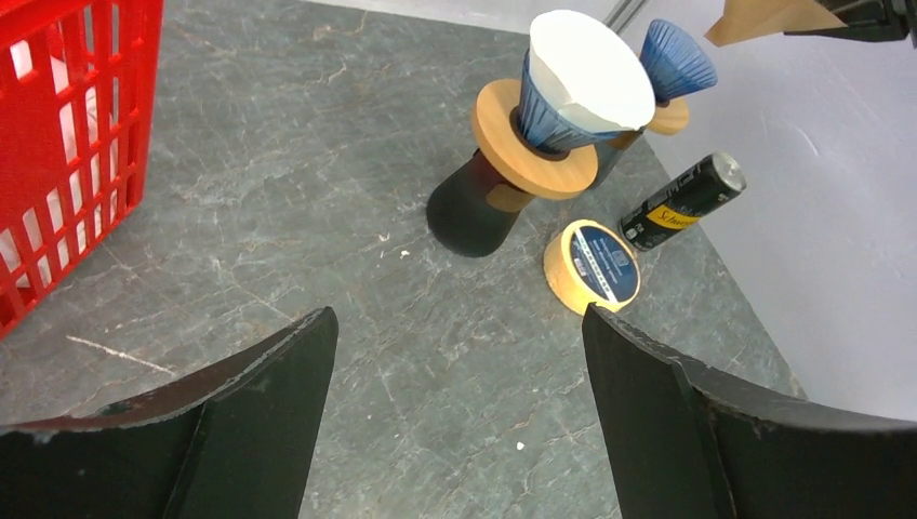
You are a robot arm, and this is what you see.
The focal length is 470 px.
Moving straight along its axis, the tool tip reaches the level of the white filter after 22.7 cm.
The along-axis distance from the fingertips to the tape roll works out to 23.3 cm.
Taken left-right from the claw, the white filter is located 8.4 cm to the right.
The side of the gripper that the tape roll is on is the right.
